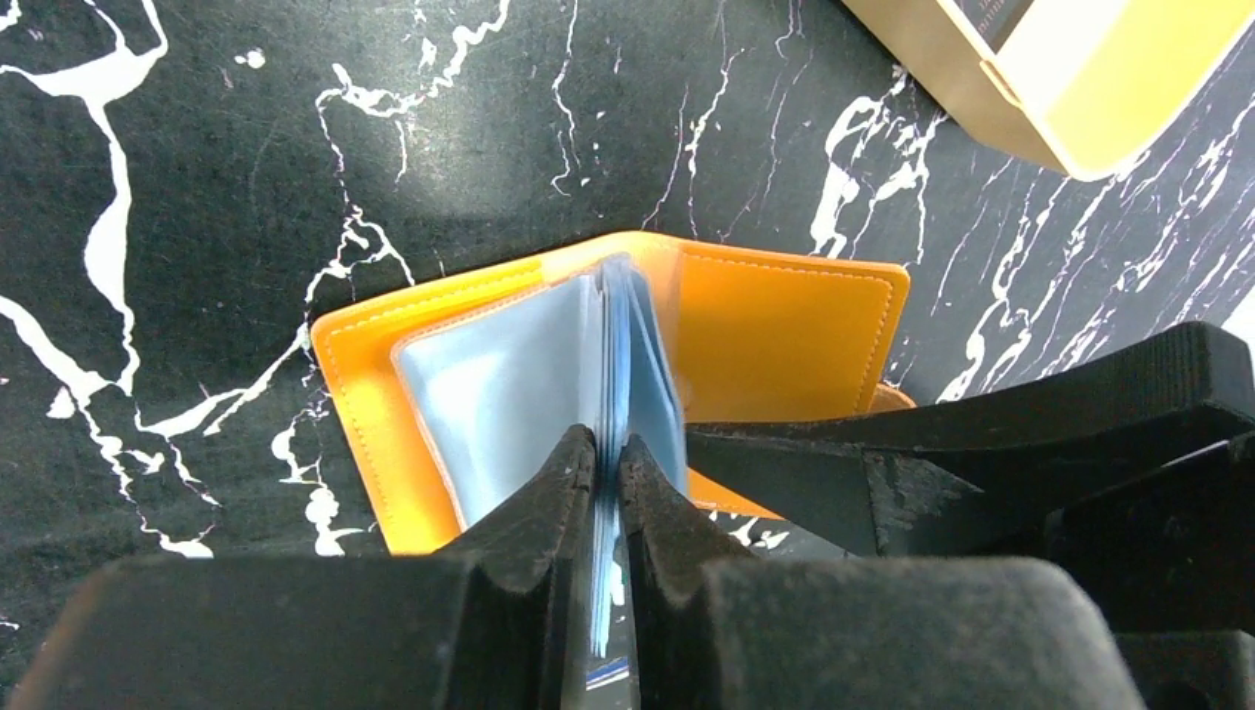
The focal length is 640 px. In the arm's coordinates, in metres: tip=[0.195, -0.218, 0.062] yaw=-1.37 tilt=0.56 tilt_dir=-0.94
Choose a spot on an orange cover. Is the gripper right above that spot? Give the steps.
Orange cover: pixel (777, 321)
Going straight down, the gripper lands at: (554, 371)
Error right in the picture ≈ 0.057 m
Error up in the picture ≈ 0.009 m
Picture right, in the arm's axes = (cos(yaw), sin(yaw)) = (cos(-1.37), sin(-1.37)) = (0.199, -0.980)
Picture up, in the arm's axes = (-sin(yaw), cos(yaw)) = (0.980, 0.199)
Move = error right · picture right + error up · picture up = 0.057 · (0.199, -0.980) + 0.009 · (0.980, 0.199) = (0.020, -0.054) m
Target = tip + move = (0.195, -0.218) + (0.020, -0.054) = (0.215, -0.272) m
Distance to move = √(0.020² + (-0.054)²) = 0.058 m
Lined up (within 0.02 m)? 0.058 ≥ 0.02, so no
